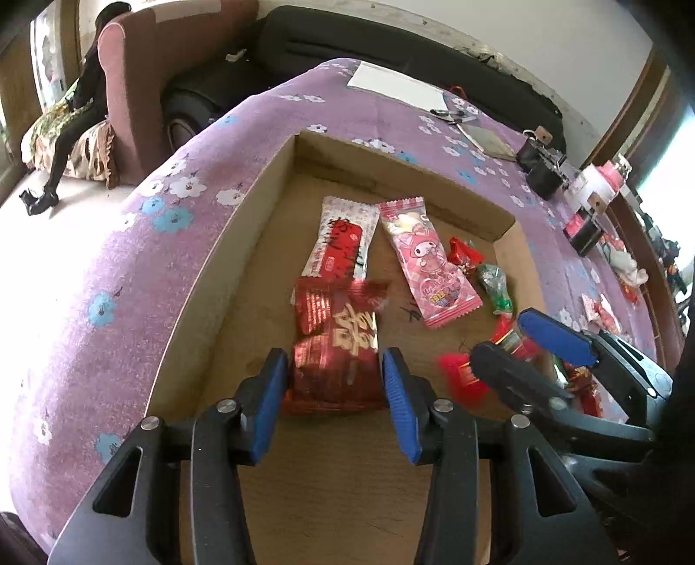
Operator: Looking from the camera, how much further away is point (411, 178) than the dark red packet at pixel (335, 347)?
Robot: My estimate is 7.3 cm.
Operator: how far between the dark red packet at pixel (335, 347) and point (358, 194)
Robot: Roughly 13.1 cm in a straight line.
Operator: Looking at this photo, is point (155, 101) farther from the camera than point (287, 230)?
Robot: yep
